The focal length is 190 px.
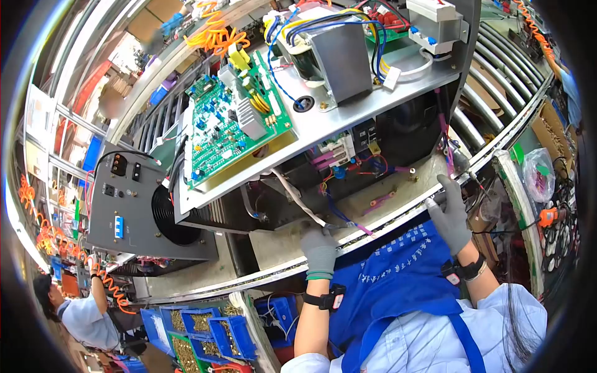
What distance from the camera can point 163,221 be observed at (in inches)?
16.28

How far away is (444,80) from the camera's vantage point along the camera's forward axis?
0.181 metres

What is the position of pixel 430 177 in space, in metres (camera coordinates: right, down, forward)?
(0.341, -0.005, 0.408)

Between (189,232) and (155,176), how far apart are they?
194mm

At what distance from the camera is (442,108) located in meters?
0.252

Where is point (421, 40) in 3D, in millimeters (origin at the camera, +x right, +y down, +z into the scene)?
(165, -187, 164)

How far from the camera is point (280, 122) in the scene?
0.217 m

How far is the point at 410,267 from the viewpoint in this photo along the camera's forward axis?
0.444 metres

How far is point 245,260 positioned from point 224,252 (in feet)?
0.267

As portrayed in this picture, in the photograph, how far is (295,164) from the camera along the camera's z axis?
0.326 meters

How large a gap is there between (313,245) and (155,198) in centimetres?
44.0

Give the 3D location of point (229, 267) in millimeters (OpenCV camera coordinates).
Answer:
(-223, 283, 539)

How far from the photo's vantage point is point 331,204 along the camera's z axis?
1.479 feet

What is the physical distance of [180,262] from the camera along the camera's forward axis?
594 mm

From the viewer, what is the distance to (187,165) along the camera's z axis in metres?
0.257

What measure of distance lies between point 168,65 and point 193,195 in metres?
0.535
